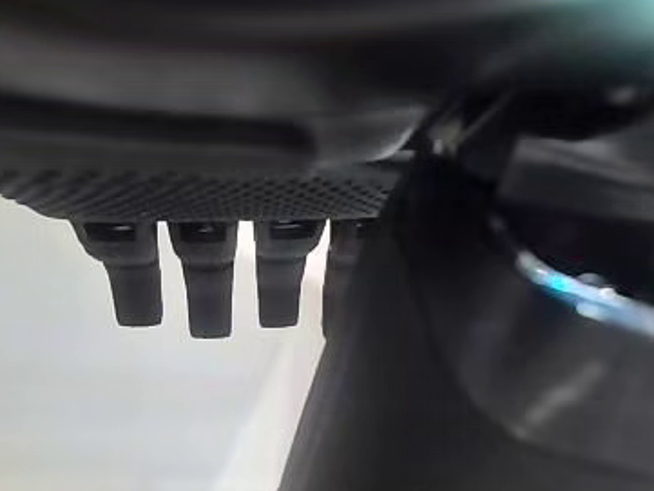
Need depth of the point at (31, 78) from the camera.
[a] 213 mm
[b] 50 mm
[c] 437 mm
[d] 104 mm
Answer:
[b]
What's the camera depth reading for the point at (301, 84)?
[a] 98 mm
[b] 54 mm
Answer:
[b]
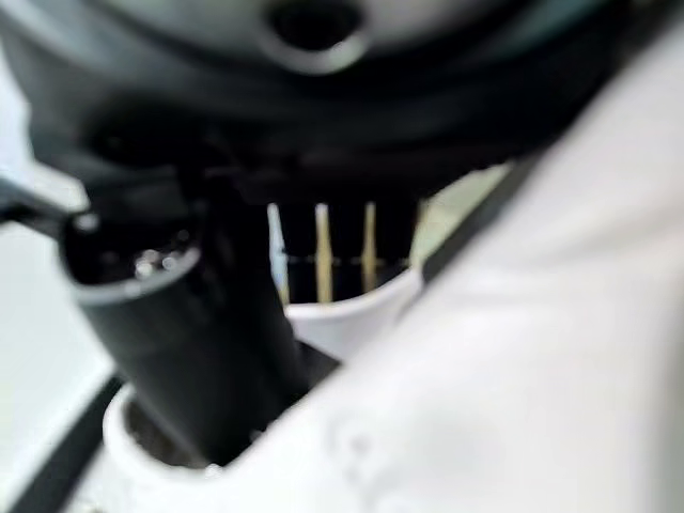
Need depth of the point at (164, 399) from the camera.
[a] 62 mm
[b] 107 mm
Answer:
[a]
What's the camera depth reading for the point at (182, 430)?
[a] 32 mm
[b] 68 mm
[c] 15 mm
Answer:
[b]
